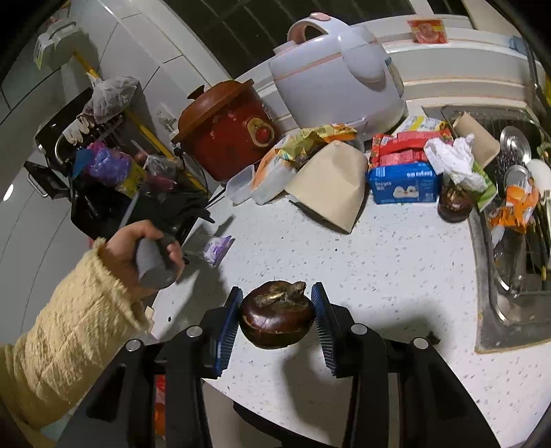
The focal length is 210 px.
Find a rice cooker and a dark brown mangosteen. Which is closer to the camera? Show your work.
Rice cooker: at (338, 76), depth ≈ 20.7 cm
Dark brown mangosteen: at (277, 315), depth ≈ 9.2 cm
Comparison: 9.2 < 20.7
Closer to the camera: dark brown mangosteen
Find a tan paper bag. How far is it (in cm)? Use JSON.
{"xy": [331, 183], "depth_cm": 22.3}
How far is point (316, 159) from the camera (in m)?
0.236
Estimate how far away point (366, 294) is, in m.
0.182
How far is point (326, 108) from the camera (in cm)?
25.2
